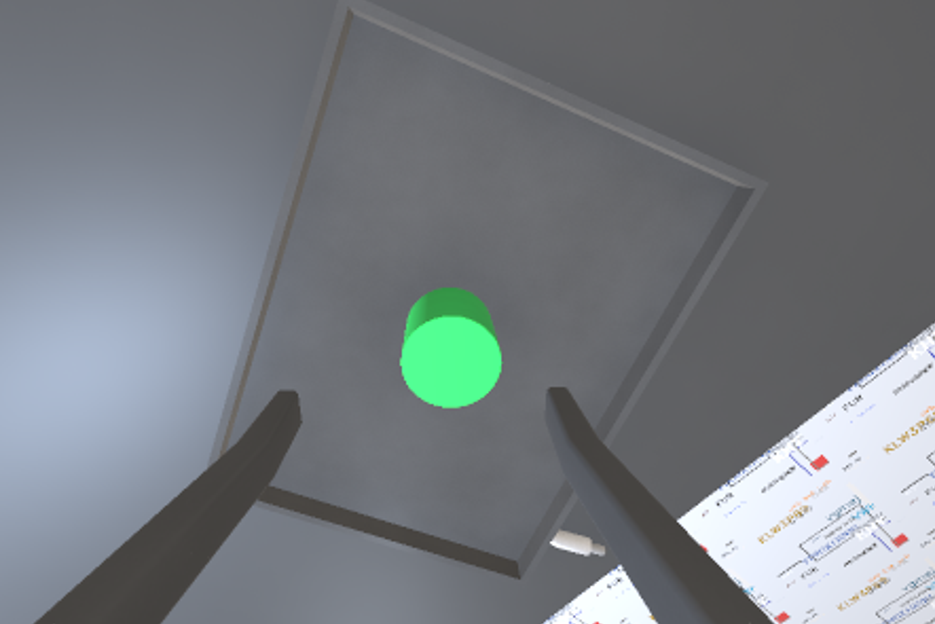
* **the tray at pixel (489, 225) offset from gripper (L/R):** right by 2.7 centimetres
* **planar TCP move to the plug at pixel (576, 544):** right by 8.4 centimetres and down by 15.3 centimetres
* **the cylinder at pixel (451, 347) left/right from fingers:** right by 0.9 centimetres
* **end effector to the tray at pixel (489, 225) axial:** 11.0 centimetres
